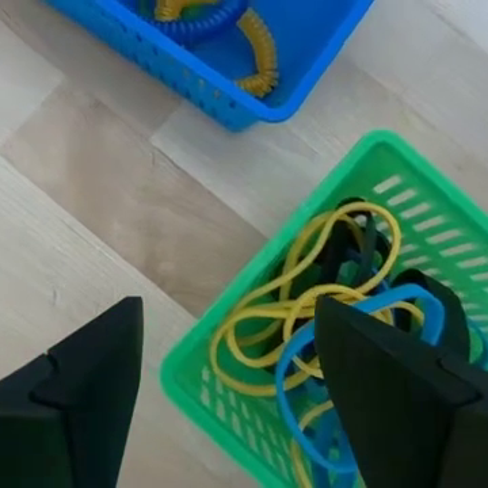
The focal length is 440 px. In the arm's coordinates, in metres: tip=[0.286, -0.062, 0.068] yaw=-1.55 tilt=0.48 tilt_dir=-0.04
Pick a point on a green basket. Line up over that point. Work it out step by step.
Green basket: pixel (399, 176)
Where the gripper would land: (225, 313)
Error right in the picture ≈ 0.063 m
Error up in the picture ≈ 0.047 m
Picture right, in the arm's axes = (cos(yaw), sin(yaw)) = (cos(-1.55), sin(-1.55)) = (0.021, -1.000)
Picture up, in the arm's axes = (-sin(yaw), cos(yaw)) = (1.000, 0.021)
Move = error right × picture right + error up × picture up = 0.063 × (0.021, -1.000) + 0.047 × (1.000, 0.021) = (0.048, -0.062) m
Target = tip + move = (0.286, -0.062) + (0.048, -0.062) = (0.334, -0.124) m
Distance to move = √(0.048² + (-0.062)²) = 0.078 m
Lined up already (within 0.02 m)? 0.078 ≥ 0.02, so no
